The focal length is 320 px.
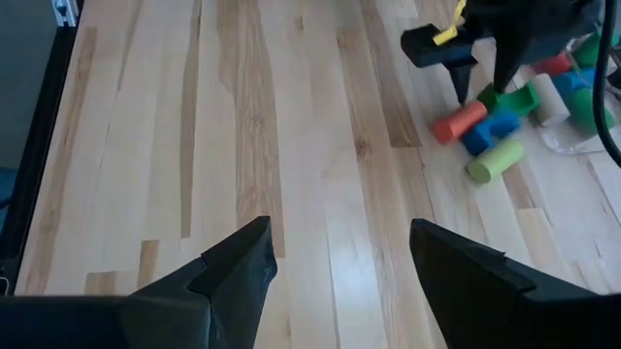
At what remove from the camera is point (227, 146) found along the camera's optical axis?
342 mm

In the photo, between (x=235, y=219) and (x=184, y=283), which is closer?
(x=184, y=283)

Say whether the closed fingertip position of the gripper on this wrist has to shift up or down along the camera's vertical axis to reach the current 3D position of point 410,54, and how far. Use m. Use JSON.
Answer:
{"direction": "up", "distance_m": 0.146}

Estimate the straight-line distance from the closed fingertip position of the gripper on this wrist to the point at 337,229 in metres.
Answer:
0.216

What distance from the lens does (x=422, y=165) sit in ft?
1.197

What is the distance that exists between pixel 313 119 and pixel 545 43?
23.3cm

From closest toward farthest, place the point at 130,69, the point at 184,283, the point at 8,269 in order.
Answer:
the point at 184,283
the point at 8,269
the point at 130,69

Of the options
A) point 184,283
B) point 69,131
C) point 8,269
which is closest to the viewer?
point 184,283

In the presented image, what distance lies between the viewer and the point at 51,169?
0.308 metres

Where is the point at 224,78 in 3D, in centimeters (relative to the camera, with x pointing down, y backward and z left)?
(-11.8, -37.6, 10.9)

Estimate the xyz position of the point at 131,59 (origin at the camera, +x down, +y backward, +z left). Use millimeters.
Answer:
(-138, -370, 218)

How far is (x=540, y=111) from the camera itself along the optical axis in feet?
1.328

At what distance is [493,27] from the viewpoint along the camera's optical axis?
30.3cm

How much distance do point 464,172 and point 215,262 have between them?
35.7cm

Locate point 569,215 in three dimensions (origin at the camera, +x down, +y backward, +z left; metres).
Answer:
(0.046, -0.364, -0.296)

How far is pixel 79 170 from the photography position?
311mm

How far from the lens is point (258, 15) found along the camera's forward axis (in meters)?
0.423

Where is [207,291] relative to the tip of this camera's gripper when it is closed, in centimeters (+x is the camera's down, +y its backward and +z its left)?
(0.3, 4.9, 3.1)

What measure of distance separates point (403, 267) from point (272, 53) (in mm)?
298

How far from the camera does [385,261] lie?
1.036ft

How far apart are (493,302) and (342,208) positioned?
268mm

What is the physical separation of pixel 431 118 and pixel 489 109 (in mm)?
71

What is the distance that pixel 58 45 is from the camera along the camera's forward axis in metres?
0.363

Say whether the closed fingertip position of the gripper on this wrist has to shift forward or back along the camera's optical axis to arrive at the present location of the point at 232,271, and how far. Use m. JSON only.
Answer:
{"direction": "back", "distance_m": 0.041}

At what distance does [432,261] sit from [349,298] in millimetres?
227

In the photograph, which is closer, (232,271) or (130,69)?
(232,271)

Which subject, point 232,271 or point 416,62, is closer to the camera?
point 232,271
